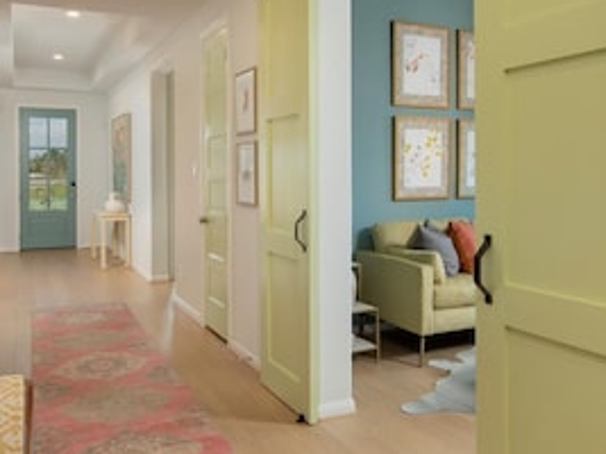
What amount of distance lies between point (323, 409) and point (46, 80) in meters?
8.16

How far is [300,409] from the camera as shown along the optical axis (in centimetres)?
309

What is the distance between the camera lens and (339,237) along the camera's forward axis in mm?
3023

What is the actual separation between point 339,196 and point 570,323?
159 centimetres

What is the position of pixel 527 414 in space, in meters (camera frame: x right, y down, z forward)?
(0.63, 0.52, 1.72)

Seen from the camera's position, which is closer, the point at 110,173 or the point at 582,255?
the point at 582,255

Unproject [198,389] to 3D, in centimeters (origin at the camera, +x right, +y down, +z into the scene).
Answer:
(-60, 92, 355)

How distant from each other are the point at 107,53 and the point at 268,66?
16.8 feet

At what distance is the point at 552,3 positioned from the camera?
1.54 m

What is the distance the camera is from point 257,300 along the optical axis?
3.74 meters

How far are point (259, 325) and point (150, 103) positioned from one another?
3865 mm

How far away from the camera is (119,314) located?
210 inches

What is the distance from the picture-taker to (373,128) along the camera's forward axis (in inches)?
176

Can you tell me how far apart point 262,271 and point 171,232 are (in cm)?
359

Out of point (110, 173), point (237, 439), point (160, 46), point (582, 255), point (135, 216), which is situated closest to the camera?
point (582, 255)

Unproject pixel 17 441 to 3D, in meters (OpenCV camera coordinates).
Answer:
(-0.85, 0.63, 1.83)

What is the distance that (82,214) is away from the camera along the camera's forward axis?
9.85 metres

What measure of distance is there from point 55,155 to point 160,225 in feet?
12.3

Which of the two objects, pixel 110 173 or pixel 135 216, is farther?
pixel 110 173

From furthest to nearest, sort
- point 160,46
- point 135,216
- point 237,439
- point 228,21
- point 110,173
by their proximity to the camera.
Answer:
1. point 110,173
2. point 135,216
3. point 160,46
4. point 228,21
5. point 237,439

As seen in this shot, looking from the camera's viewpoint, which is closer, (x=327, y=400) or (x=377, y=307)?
(x=327, y=400)

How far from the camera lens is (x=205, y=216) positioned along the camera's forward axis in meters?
4.79

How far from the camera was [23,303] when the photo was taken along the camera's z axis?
5790 mm
